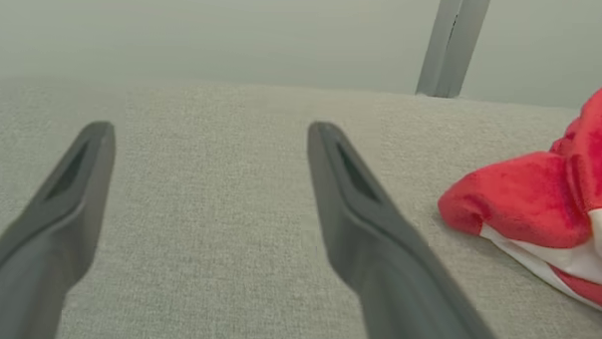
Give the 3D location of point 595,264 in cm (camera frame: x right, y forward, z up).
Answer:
(15.4, 30.4, -4.9)

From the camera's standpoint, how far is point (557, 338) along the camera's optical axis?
0.293 metres

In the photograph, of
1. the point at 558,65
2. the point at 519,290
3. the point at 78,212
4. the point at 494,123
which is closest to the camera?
the point at 78,212

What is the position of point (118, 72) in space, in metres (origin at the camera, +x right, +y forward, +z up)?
(-0.312, 0.792, 0.166)

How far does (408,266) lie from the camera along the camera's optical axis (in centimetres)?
8.1

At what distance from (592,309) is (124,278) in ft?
0.847

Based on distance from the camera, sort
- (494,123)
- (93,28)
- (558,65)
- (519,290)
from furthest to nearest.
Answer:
(558,65), (93,28), (494,123), (519,290)

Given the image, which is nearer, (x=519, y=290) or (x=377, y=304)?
(x=377, y=304)

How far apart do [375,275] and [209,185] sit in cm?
27.1

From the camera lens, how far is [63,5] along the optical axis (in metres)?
0.718

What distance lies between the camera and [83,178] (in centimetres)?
8.2

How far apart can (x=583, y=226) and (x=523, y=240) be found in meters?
0.031

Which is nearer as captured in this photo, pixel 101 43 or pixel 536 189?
pixel 536 189

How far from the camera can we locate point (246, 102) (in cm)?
46.9

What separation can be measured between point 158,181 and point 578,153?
256mm

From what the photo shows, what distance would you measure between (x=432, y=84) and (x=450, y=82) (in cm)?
2.9

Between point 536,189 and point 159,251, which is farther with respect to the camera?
point 536,189

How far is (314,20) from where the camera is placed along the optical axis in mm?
786

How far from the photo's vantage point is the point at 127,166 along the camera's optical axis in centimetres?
35.1

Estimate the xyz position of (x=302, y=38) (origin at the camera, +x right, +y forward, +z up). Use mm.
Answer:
(3, 801, 214)

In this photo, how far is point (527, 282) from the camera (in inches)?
12.65

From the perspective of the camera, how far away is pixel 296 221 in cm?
33.0

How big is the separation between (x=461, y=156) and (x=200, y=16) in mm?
493
